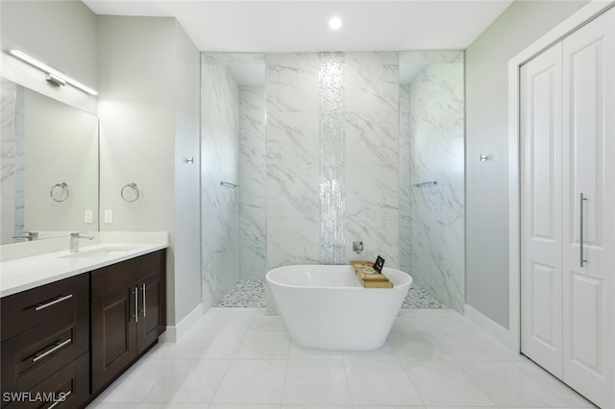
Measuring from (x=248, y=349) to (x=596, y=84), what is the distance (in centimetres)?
301

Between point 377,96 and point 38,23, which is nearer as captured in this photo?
point 38,23

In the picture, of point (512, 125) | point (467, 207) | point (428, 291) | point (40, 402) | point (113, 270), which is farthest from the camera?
point (428, 291)

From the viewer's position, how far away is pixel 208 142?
348cm

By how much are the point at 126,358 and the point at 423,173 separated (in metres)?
3.90

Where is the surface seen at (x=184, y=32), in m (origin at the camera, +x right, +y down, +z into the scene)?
(-1.17, -1.63, 2.86)

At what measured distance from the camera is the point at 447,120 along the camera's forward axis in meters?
3.55

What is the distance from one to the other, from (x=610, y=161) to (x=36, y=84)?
3.67m

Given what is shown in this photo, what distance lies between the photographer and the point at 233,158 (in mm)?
4461

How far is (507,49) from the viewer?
257cm

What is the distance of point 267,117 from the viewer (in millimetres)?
3365

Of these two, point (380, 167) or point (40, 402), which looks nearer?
point (40, 402)

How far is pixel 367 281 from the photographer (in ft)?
7.88

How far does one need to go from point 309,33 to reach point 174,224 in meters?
2.20

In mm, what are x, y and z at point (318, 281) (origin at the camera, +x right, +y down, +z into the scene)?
(115, 805, 3146)

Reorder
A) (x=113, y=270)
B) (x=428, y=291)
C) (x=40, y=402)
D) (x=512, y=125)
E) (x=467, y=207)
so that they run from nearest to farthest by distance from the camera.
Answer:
1. (x=40, y=402)
2. (x=113, y=270)
3. (x=512, y=125)
4. (x=467, y=207)
5. (x=428, y=291)

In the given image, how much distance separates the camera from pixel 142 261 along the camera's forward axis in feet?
7.55

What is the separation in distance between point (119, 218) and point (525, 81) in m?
3.53

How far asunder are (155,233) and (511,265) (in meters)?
3.01

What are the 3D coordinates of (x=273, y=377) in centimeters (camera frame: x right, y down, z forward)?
(-24, 120, 209)

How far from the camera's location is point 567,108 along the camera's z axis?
6.48ft

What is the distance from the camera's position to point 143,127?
104 inches

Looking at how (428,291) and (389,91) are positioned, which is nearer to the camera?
(389,91)
